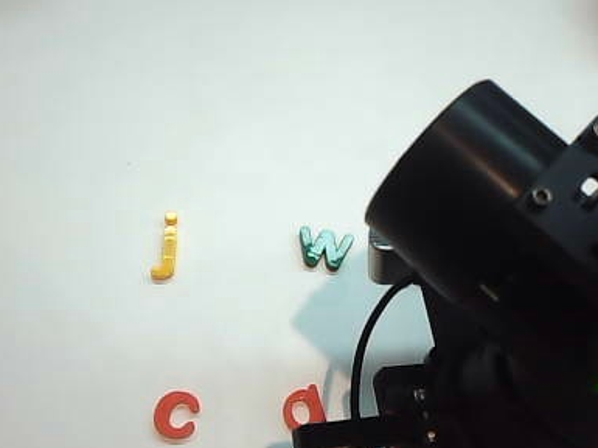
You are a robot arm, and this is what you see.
From where this photo was taken, how far away is pixel column 230, row 139?
455 mm

nearer the camera? pixel column 424, row 437 or pixel column 204, row 190
Pixel column 424, row 437

At what distance from the camera does pixel column 160, row 173 appear?
440 mm

At what distance from the camera does pixel column 541, row 75 appear?
496 mm

distance from camera to pixel column 148, row 148?
447 mm

